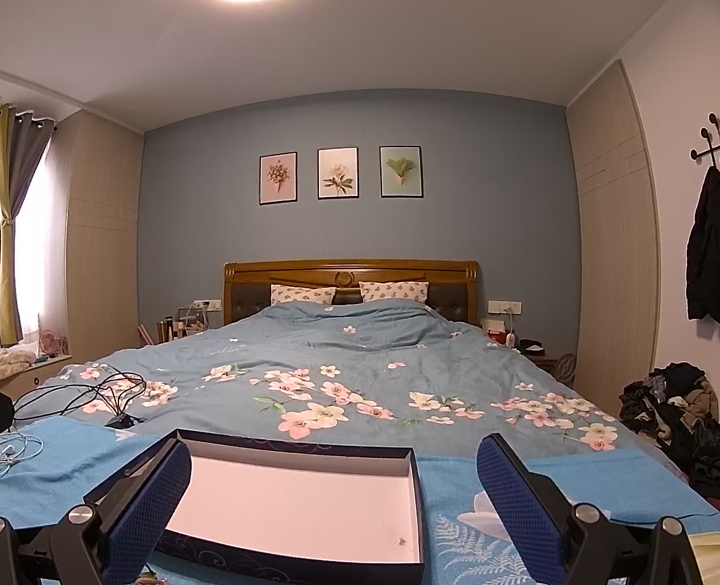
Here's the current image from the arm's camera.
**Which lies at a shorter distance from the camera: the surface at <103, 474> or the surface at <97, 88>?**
The surface at <103, 474>.

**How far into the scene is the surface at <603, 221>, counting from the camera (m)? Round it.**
1.9m.

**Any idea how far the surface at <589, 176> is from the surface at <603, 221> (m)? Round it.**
0.4m.

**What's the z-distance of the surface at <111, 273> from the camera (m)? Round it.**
2.3m.

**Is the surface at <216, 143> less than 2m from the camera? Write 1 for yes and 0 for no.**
0

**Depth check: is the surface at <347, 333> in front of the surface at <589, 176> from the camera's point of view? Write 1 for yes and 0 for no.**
1

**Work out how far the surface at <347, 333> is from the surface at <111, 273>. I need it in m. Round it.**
2.0m.

